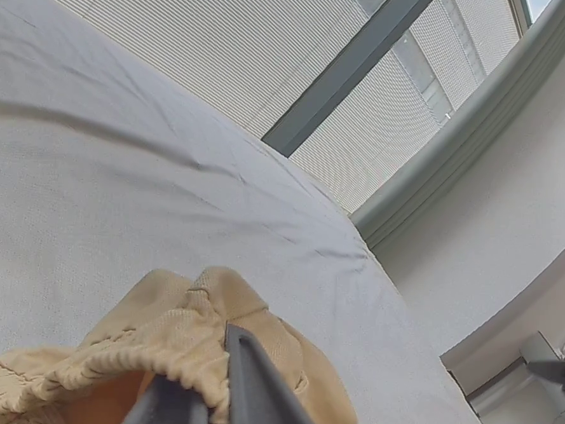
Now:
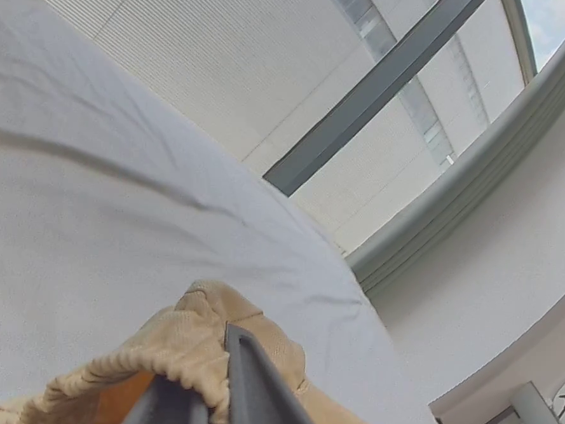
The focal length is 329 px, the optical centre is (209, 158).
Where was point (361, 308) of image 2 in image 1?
[367, 262]
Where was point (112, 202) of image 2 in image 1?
[109, 164]
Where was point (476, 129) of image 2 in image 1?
[472, 83]
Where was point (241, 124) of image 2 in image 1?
[235, 90]
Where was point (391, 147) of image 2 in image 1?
[387, 104]
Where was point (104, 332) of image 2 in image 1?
[108, 285]
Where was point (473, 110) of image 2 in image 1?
[469, 65]
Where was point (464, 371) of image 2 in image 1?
[472, 325]
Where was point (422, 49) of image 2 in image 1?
[414, 4]
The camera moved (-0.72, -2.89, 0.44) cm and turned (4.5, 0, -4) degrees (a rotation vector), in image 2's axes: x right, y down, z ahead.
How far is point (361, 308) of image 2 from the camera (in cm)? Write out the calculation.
Match in image 1: (367, 262)
Lens distortion: too large to triangulate
Depth by eye ~ 105.9 cm
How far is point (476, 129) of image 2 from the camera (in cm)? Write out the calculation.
Match in image 1: (472, 83)
Lens distortion: too large to triangulate
Depth by eye ~ 163.1 cm
